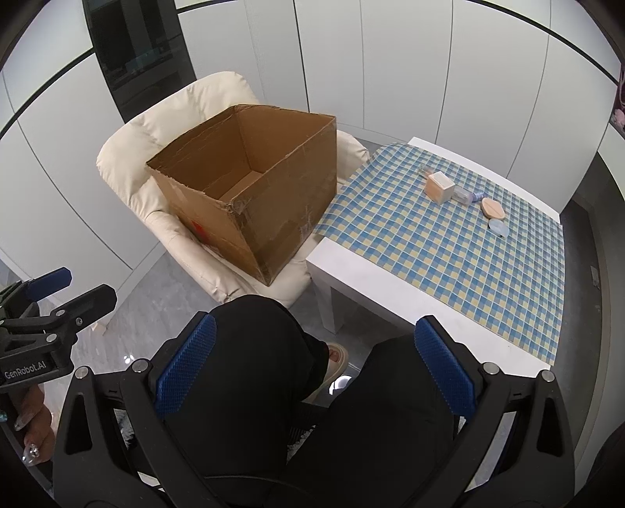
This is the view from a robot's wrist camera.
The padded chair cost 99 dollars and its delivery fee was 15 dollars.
Q1. Estimate depth: the worktop near <351, 269>. I need it in cm. Tell me briefly.
A1. About 42.1cm from the camera.

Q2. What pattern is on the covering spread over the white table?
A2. Small blue and yellow checks

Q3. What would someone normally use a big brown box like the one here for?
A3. It is normally used for storing or carrying things.

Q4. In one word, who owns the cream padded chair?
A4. Unknown

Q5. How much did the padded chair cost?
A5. The padded chair cost 99 dollars.

